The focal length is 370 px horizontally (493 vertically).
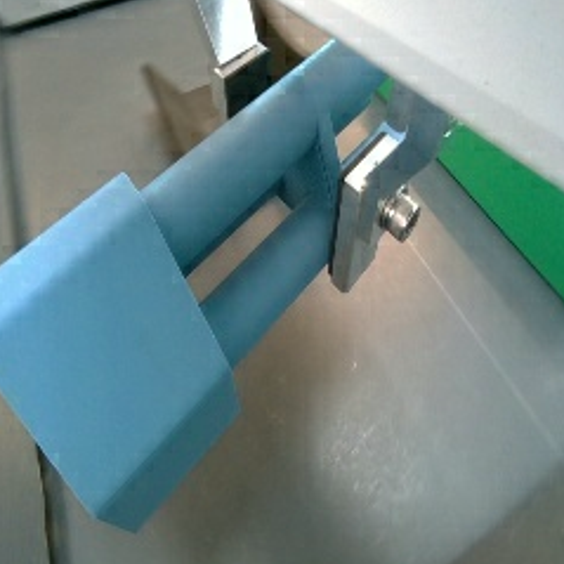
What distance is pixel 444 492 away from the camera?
19.1cm

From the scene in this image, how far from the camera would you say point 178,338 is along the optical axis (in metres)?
0.100

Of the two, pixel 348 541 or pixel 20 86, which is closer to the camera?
pixel 348 541

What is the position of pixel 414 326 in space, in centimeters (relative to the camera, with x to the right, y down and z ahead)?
(8.4, 2.1, 23.4)

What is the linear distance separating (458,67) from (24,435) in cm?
22.5

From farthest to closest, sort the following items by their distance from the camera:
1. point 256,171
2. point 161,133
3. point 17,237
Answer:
1. point 161,133
2. point 17,237
3. point 256,171

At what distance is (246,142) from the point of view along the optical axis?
118mm

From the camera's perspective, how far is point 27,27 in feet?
1.283

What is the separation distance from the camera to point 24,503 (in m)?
0.173

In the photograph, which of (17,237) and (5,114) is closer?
(17,237)

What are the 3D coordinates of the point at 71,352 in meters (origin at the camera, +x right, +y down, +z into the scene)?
(-0.051, 0.013, 0.088)

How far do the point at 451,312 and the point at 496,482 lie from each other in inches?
3.10

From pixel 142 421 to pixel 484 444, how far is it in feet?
0.609

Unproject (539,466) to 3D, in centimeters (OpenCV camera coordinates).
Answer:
(13.8, 7.4, 19.6)

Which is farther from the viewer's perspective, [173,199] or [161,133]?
[161,133]

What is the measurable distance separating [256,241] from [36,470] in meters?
0.162

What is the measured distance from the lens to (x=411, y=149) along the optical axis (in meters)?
0.118

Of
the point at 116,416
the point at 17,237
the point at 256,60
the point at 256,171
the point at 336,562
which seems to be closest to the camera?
the point at 116,416

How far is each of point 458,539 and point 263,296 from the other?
14.2cm

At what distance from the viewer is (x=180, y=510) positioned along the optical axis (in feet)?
0.612

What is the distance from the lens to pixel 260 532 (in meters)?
0.182

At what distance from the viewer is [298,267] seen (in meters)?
0.135

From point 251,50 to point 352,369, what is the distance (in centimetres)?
14.3
